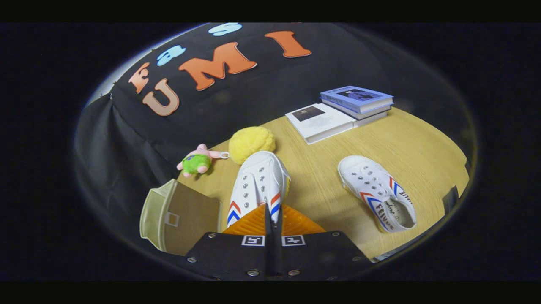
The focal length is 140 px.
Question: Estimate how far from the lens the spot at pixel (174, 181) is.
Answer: About 24.6 cm.

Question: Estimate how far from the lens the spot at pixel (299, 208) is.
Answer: About 26.1 cm.

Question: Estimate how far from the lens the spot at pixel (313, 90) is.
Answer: About 62.4 cm.

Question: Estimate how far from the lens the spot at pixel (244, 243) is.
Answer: About 6.5 cm.

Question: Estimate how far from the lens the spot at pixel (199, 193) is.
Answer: About 30.1 cm.

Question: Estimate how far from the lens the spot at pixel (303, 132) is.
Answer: About 43.0 cm.

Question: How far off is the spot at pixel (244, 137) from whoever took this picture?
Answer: About 38.8 cm.

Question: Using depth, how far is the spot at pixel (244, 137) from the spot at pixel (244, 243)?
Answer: About 35.3 cm.

